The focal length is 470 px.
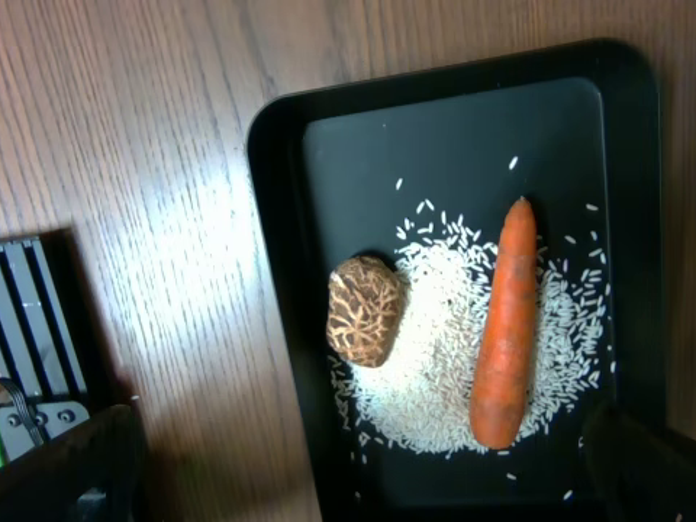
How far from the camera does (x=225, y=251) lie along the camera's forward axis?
0.29 meters

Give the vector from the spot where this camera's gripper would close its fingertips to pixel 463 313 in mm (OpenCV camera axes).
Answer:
(62, -4, 167)

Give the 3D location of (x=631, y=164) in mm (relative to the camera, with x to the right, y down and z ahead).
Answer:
(135, -46, 219)

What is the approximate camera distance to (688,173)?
23.2 centimetres

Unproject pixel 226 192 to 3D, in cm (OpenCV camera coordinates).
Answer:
(-7.1, -4.0, 27.9)

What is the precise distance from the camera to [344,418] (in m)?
0.30

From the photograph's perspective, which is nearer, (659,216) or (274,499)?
(659,216)

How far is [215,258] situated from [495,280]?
16.5cm

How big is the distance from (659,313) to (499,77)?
135 mm

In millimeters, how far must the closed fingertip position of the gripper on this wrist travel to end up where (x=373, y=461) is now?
228

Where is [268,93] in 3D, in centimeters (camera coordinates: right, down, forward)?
(-4.3, -9.2, 26.1)

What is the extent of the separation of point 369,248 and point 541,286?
0.321ft

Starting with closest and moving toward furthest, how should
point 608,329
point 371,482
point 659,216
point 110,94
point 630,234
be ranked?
point 659,216
point 630,234
point 608,329
point 110,94
point 371,482

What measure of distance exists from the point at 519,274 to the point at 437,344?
0.208ft

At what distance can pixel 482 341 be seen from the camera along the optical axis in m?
0.26

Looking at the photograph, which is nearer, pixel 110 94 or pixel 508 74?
pixel 508 74

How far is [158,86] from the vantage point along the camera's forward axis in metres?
0.27

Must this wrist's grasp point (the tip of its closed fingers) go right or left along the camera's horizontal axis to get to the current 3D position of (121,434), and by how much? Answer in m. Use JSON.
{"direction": "left", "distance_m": 0.044}

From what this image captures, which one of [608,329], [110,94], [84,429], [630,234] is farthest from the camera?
[110,94]

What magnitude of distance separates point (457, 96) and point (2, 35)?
26.7 cm

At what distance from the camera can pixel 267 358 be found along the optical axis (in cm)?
30.2

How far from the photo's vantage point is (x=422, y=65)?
0.24m

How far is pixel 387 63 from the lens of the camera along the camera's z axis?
9.68 inches

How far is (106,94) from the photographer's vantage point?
0.28 metres

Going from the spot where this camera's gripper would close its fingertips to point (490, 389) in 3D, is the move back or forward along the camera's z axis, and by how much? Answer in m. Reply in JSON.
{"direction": "forward", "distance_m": 0.153}

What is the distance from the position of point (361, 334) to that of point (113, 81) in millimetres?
204

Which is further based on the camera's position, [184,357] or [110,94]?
[184,357]
